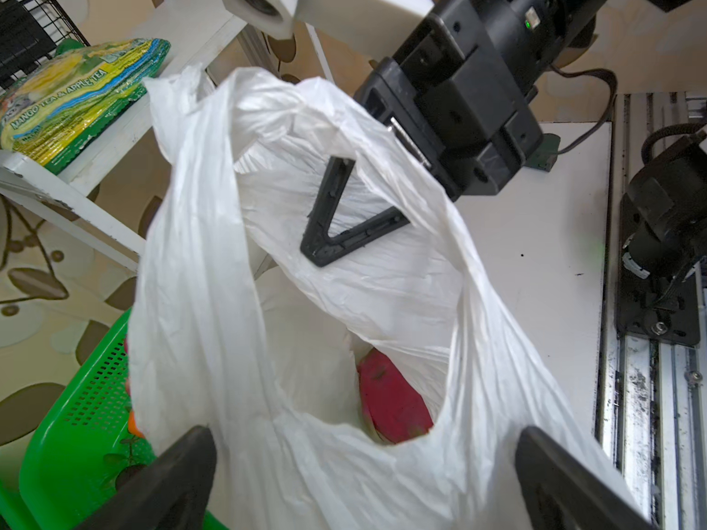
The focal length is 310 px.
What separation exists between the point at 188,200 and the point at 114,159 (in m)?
0.180

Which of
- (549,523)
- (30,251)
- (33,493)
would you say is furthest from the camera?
(30,251)

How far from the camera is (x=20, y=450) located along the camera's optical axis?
500 mm

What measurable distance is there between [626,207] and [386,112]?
45.4 centimetres

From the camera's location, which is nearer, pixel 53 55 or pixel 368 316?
pixel 368 316

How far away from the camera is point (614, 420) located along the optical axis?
30.7 cm

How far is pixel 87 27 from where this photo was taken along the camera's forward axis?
0.496 meters

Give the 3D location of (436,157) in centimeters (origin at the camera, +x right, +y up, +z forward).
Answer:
(3.8, 4.6, 14.2)

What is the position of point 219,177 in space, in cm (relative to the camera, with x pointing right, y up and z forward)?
(-4.2, 2.6, 9.9)

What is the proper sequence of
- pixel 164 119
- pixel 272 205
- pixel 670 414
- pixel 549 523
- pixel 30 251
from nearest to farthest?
pixel 549 523 < pixel 164 119 < pixel 272 205 < pixel 670 414 < pixel 30 251

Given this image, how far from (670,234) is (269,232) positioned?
35.8 centimetres

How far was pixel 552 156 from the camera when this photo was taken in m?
0.477

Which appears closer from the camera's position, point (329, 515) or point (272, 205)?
point (329, 515)

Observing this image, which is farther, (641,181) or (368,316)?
(641,181)

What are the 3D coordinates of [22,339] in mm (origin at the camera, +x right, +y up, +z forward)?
(-496, -105, 486)

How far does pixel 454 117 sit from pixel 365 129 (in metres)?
0.043

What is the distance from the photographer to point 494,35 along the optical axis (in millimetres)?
134

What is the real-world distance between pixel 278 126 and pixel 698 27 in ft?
2.148

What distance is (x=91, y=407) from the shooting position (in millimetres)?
475

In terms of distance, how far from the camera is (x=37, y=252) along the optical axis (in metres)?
0.487

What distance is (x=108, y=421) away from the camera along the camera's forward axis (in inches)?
19.41

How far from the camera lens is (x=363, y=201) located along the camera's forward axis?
0.518 ft

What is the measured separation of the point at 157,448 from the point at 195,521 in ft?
0.078
